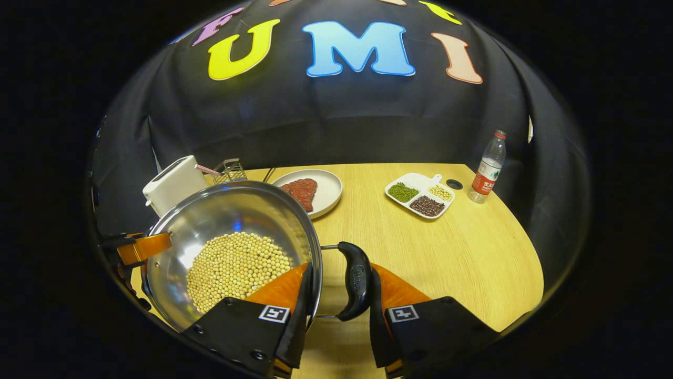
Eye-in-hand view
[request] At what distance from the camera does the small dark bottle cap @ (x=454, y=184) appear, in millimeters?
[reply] 440
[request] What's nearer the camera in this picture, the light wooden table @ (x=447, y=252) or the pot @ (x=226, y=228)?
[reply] pot
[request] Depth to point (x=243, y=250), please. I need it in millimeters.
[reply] 196
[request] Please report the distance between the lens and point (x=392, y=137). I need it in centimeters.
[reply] 53.7
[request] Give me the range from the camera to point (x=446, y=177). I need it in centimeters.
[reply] 47.8
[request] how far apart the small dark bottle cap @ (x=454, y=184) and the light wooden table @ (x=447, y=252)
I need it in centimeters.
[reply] 29.0
